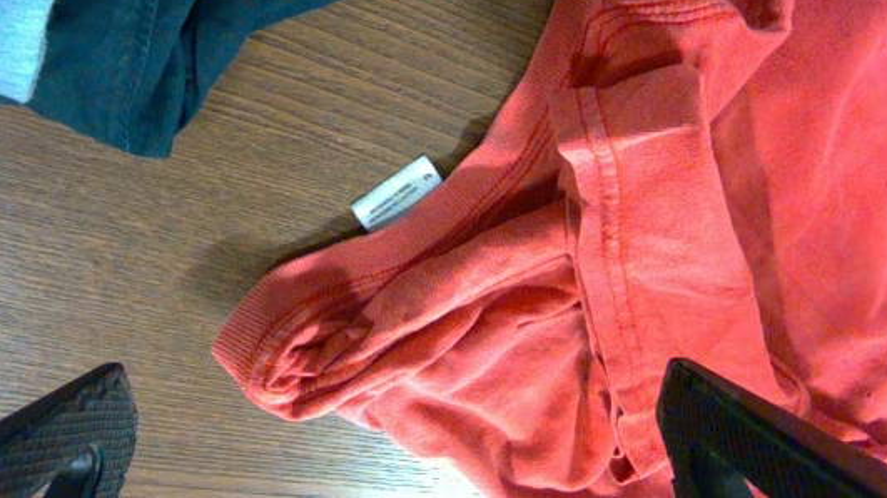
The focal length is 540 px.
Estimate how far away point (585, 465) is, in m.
0.22
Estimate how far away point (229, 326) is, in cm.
19.4
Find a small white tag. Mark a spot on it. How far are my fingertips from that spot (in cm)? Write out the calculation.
Where the fingertips would meet: pixel (397, 390), depth ≈ 9.5 cm
Small white tag: pixel (401, 191), depth ≈ 20.0 cm
Forward = object depth - fingertip depth = 20.0 - 9.5 = 10.5 cm
Right of the fingertips ≈ 0.1 cm
Down from the fingertips ≈ -3.6 cm
Total distance = √(forward² + right² + down²) = √(10.5² + 0.1² + (-3.6)²) = 11.1 cm
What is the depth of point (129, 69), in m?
0.14
